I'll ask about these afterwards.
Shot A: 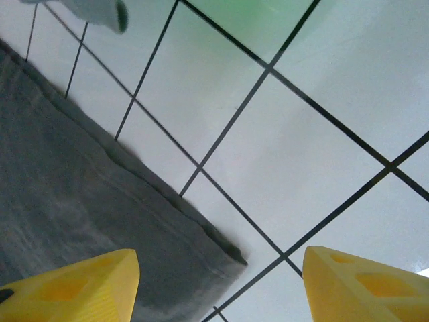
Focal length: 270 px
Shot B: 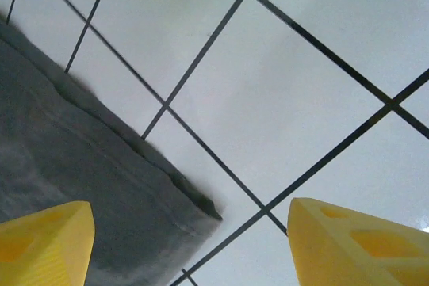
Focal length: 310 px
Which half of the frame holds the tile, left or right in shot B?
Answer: right
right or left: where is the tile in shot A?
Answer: right
